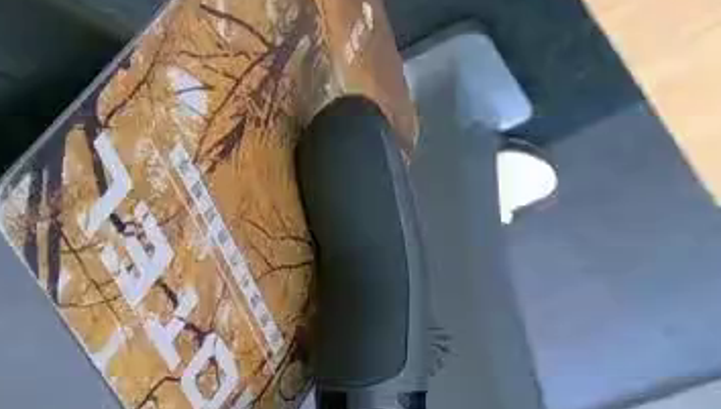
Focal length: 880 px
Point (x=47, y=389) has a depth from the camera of 2.1 m.
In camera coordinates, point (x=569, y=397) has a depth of 2.8 m.
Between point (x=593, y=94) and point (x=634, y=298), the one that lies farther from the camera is point (x=634, y=298).
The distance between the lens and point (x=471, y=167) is 1.4 m.
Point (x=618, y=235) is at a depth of 2.0 m.
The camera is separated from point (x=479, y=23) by 1.4 m.
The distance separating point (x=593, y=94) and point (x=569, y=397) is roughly 1.5 m.
